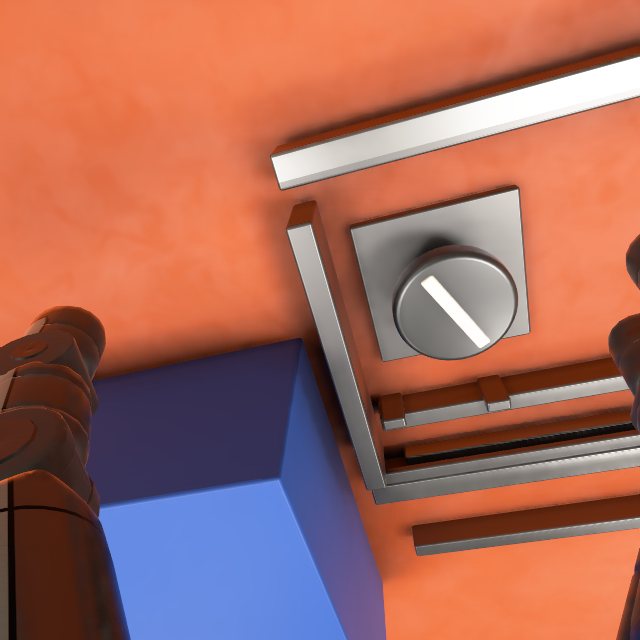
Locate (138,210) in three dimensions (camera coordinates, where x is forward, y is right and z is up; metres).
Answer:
(0.304, -0.112, 0.068)

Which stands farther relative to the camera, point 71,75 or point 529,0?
point 71,75

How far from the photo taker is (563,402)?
0.359m

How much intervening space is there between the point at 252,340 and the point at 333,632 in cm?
18.6

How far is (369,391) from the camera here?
0.362 metres

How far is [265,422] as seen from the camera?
0.268 metres

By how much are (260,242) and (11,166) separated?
6.07 inches

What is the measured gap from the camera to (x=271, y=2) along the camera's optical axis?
0.248 m

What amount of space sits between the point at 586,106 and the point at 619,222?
0.086m

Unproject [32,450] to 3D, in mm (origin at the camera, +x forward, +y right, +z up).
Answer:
(78, -45, -21)

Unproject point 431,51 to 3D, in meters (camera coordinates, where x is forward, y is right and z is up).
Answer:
(0.255, 0.058, 0.139)

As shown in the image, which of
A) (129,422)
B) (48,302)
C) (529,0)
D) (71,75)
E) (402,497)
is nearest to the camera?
(529,0)

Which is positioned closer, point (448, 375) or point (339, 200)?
point (339, 200)

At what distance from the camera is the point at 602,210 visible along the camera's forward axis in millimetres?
291

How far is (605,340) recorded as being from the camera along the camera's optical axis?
333 millimetres

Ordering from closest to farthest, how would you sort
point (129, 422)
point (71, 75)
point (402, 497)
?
point (71, 75)
point (129, 422)
point (402, 497)

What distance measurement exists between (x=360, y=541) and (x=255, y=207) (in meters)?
0.276

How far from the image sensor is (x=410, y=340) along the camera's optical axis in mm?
288

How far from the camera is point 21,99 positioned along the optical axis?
0.276 m

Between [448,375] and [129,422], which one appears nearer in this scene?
[129,422]

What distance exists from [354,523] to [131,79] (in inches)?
13.44

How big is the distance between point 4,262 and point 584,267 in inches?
14.75

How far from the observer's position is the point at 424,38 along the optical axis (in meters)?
0.253
